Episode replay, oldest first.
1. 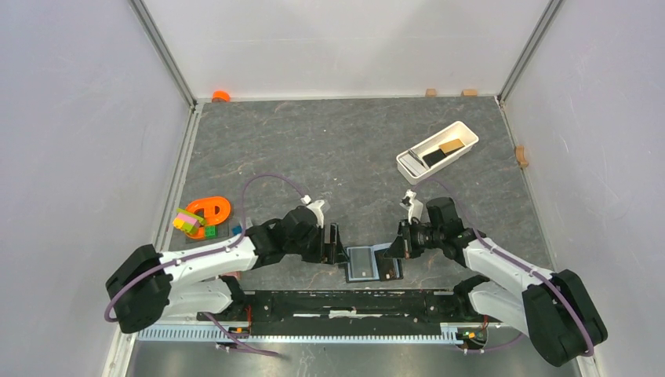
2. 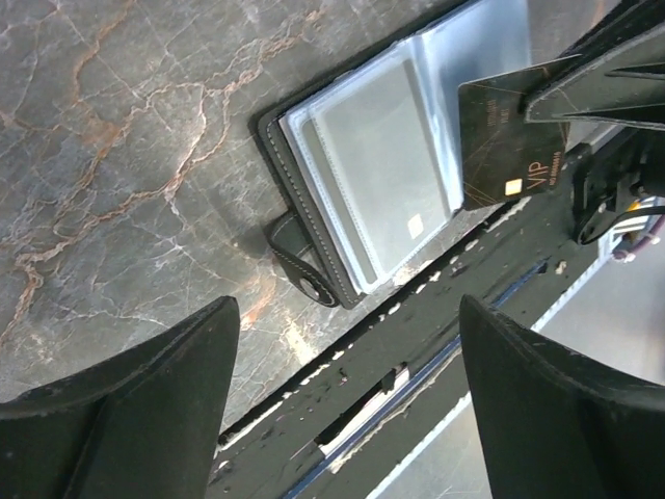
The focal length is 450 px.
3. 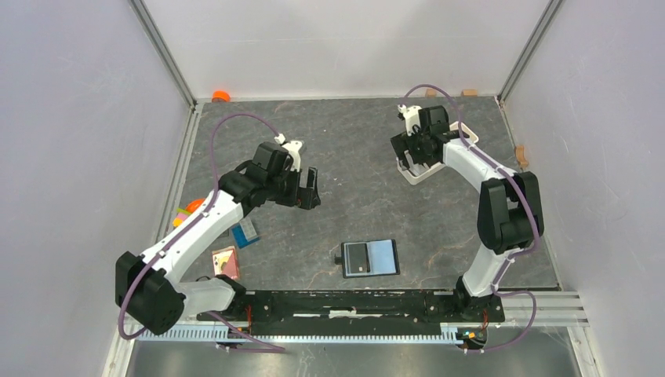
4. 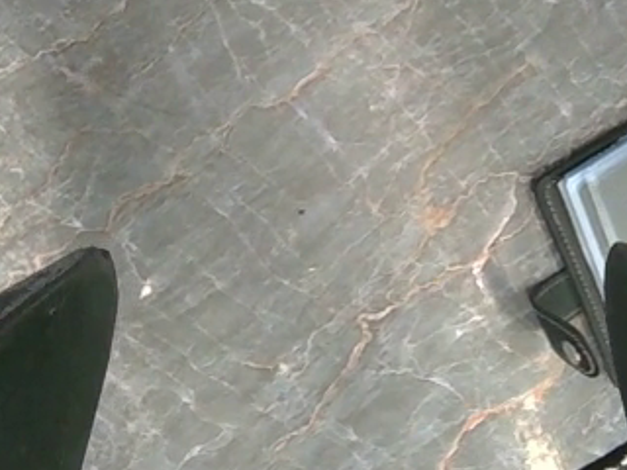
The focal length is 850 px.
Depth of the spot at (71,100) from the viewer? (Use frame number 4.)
It's 10.7 inches away.
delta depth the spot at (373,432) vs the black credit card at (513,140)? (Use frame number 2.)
Around 2.1 inches deeper.
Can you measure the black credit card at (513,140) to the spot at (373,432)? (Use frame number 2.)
Somewhere around 7.2 inches.
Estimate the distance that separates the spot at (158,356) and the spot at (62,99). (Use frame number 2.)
About 3.5 inches apart.
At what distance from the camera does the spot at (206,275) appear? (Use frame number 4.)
About 11.8 inches from the camera.
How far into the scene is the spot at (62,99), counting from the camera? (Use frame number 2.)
5.3 inches.
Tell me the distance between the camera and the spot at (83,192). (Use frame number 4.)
Around 11.1 inches.
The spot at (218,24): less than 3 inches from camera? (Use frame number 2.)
no
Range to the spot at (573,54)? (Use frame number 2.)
That's 7.2 inches.
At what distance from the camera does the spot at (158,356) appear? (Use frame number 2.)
Somewhere near 3.8 inches.
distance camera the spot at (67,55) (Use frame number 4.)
Looks like 10.6 inches.
